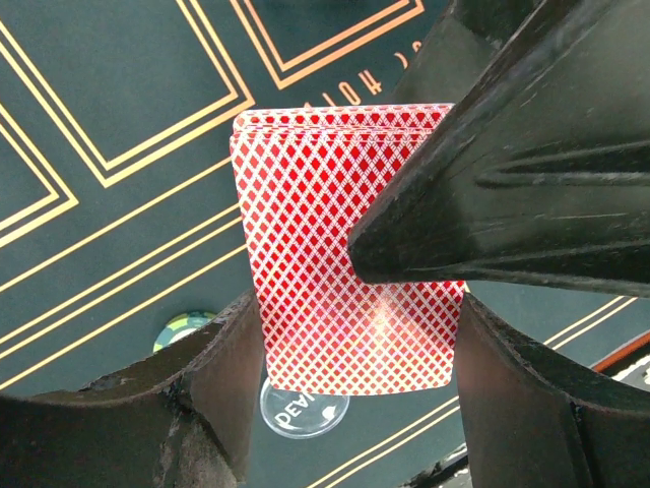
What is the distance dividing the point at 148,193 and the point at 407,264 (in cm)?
15.7

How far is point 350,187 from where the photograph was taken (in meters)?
0.111

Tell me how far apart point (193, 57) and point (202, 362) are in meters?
0.156

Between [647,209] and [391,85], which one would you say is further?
[391,85]

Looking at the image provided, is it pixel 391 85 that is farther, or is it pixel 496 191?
pixel 391 85

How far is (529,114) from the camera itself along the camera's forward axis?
0.229 feet

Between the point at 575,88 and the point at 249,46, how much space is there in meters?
0.165

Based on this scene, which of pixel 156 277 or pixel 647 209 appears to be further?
pixel 156 277

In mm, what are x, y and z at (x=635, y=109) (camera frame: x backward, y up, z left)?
(-67, 22, -51)

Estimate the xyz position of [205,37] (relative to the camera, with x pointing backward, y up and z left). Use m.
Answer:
(-0.197, 0.090, 0.051)

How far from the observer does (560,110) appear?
6.9 centimetres

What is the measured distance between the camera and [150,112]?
7.96 inches

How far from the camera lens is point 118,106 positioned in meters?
0.200

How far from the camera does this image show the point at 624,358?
283mm

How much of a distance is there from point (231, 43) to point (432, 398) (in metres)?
0.224

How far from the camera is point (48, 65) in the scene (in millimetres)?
193

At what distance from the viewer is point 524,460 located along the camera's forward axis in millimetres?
80

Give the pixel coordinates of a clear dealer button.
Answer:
[303, 407]
